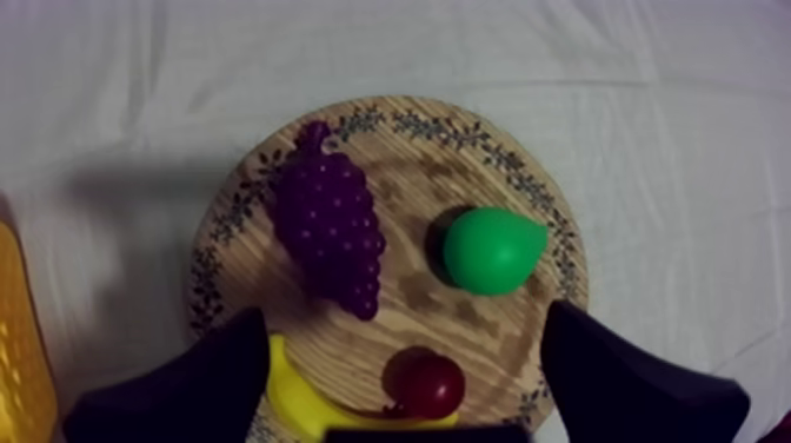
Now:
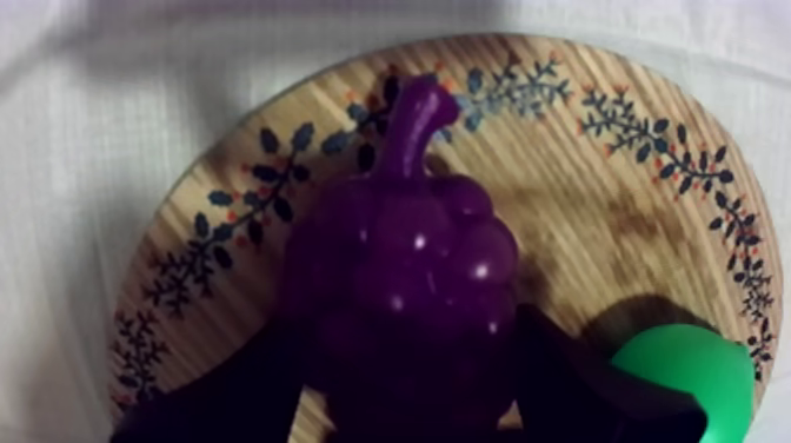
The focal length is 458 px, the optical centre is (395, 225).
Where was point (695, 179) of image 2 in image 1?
[464, 141]
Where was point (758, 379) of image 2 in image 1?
[572, 250]
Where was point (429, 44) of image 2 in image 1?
[321, 110]
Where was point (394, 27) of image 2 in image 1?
[306, 107]
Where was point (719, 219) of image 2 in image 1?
[488, 158]
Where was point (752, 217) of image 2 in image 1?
[512, 153]
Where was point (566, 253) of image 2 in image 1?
[405, 190]
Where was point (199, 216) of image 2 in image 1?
[236, 194]
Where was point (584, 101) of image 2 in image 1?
[393, 119]
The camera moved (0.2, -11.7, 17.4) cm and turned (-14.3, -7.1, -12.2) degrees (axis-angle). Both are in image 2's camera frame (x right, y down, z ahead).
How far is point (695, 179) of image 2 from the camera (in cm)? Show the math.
Same point in image 1: (464, 141)
Lens distortion: too large to triangulate
Depth by eye ≈ 15.2 cm
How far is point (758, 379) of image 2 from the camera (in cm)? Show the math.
Same point in image 1: (572, 250)
Lens distortion: too large to triangulate
Depth by eye ≈ 18.1 cm
